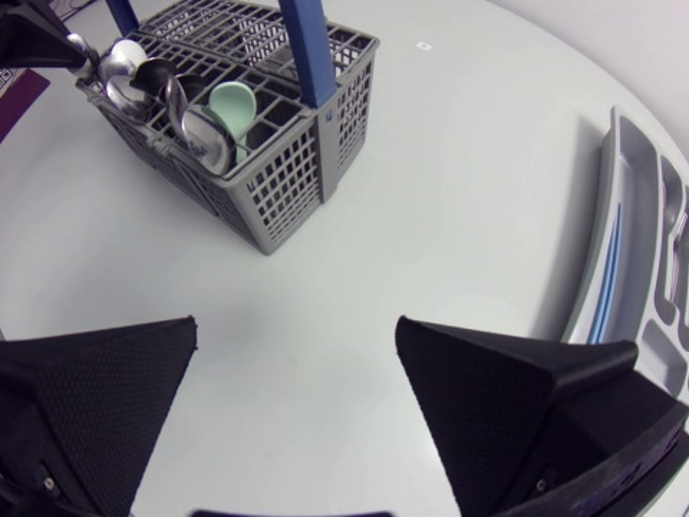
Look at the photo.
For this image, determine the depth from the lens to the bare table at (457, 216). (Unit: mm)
approx. 276mm
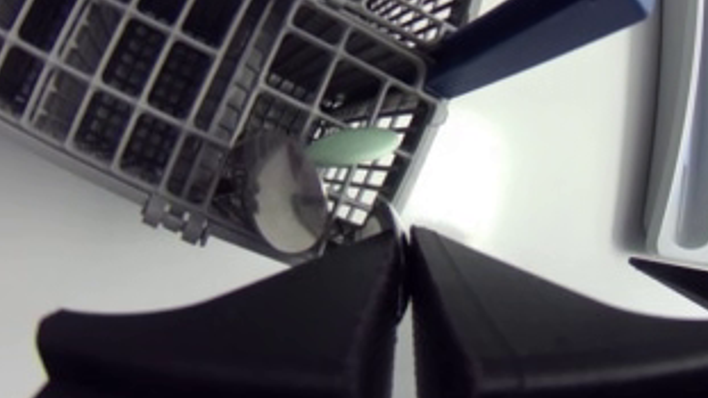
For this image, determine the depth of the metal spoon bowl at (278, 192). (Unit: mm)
approx. 132mm
